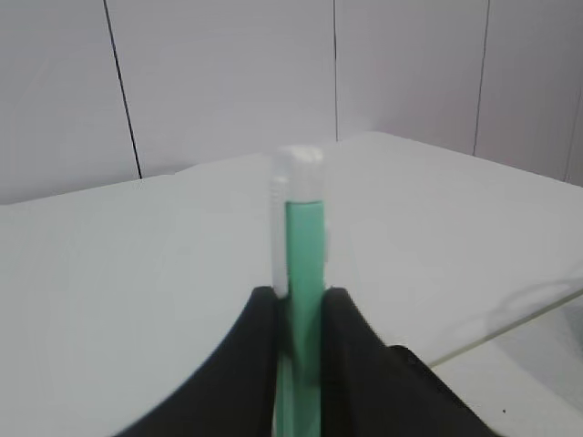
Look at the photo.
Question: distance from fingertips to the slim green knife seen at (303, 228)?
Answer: approx 2.7 centimeters

